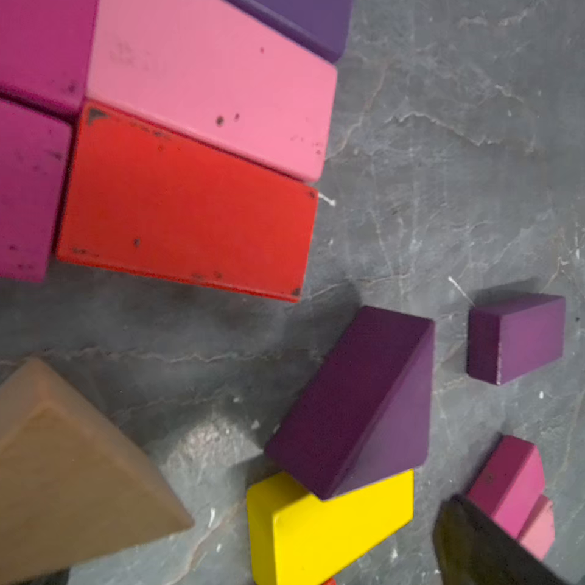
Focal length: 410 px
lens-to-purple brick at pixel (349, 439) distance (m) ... 0.110
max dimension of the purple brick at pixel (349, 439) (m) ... 0.056
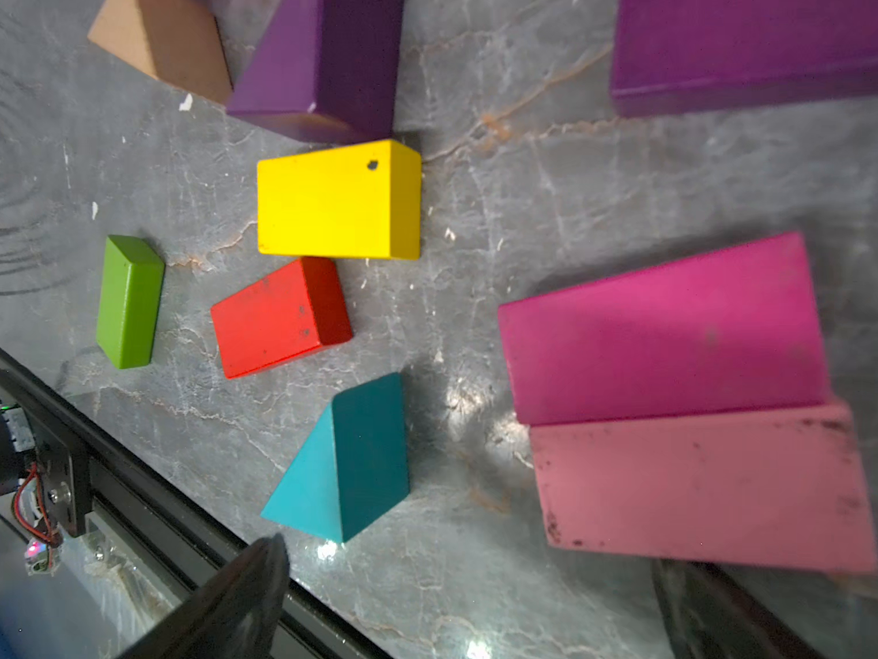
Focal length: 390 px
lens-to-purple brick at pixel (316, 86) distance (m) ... 0.098
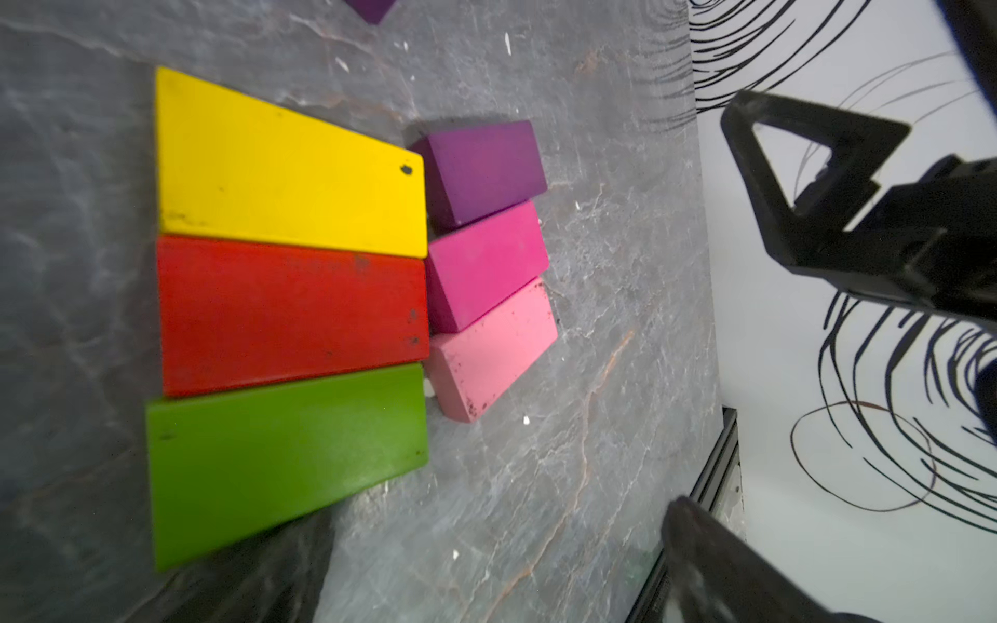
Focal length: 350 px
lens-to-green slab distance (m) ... 0.075
